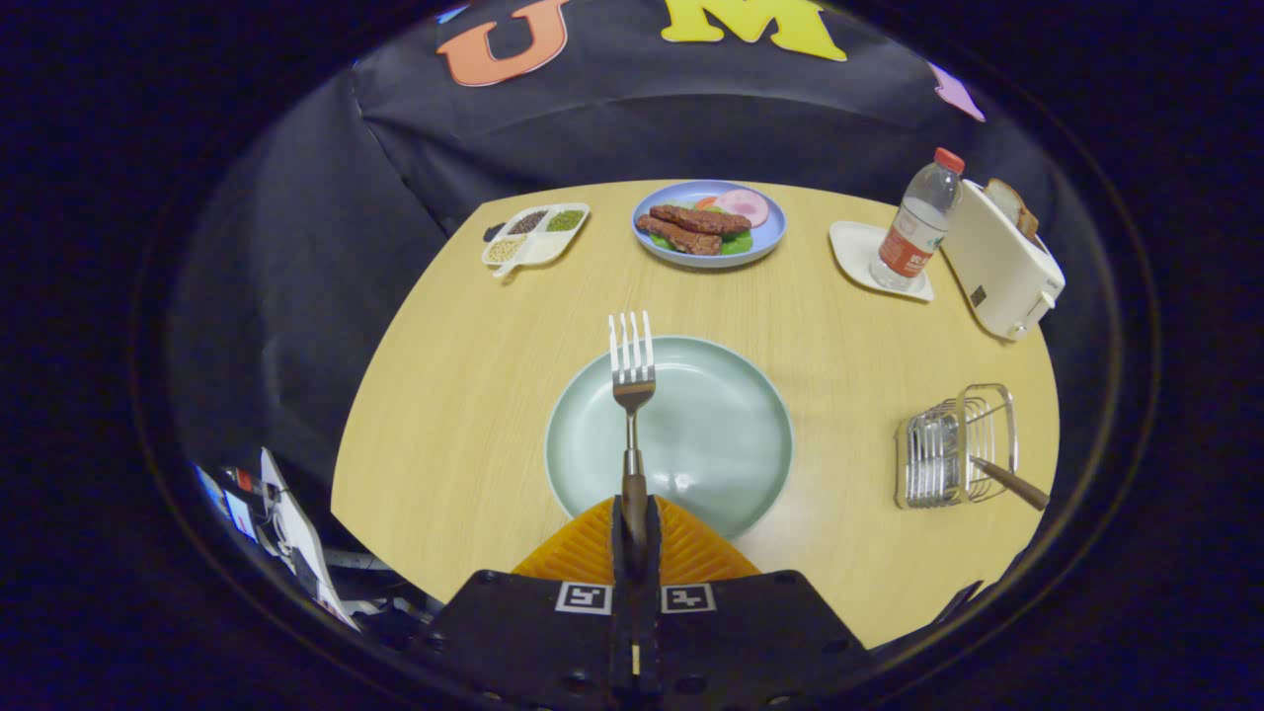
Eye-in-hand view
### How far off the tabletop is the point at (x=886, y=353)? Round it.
0 centimetres

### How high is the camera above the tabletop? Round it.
27 centimetres

